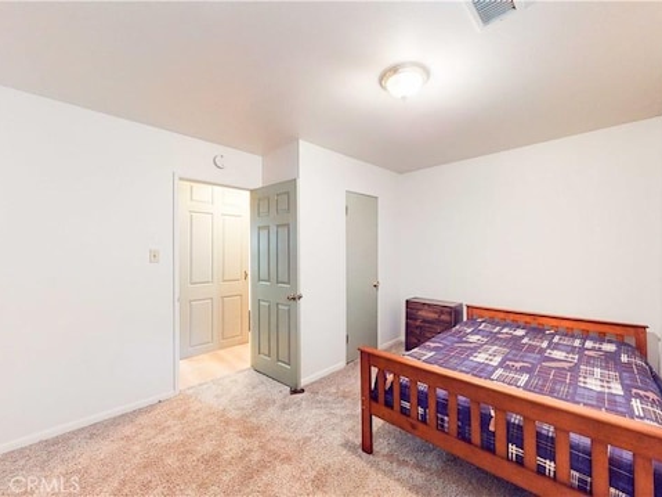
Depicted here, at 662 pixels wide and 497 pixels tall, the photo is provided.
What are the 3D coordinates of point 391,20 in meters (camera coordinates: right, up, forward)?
(0.28, 1.03, 1.39)

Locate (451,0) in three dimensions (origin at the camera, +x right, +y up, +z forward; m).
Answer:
(0.51, 1.04, 1.28)

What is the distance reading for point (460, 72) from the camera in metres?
1.78

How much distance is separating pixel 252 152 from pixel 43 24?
1.87 m

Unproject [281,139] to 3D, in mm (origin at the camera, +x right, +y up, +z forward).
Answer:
(-445, 1005, 2886)

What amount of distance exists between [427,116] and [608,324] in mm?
2321

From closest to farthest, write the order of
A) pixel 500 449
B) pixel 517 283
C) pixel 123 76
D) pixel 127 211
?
pixel 500 449, pixel 123 76, pixel 127 211, pixel 517 283

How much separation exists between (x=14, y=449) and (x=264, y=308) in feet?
6.17

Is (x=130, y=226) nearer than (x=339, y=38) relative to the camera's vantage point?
No

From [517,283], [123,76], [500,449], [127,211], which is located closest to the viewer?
[500,449]

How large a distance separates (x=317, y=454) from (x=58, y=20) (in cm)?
259

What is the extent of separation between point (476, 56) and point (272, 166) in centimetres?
212

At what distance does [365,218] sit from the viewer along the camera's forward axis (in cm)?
369

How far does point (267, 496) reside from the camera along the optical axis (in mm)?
1614

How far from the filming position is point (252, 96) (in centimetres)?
211

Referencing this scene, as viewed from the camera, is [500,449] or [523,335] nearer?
[500,449]

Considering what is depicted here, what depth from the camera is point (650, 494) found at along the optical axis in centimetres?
104

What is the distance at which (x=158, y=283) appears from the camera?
269 centimetres

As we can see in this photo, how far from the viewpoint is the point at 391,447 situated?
6.37 ft

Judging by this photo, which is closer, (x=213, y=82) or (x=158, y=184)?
(x=213, y=82)

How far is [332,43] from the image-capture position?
1.56 metres

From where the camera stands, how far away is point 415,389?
5.69ft

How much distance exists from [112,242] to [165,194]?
55 cm
